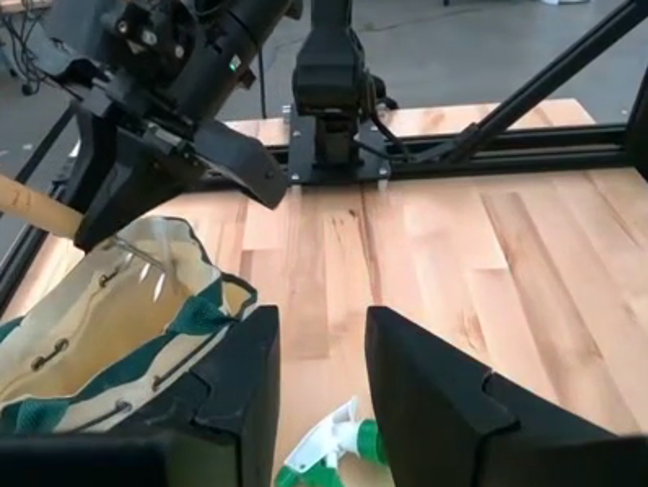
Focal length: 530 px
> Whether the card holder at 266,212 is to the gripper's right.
can't see any card holder
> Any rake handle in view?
yes
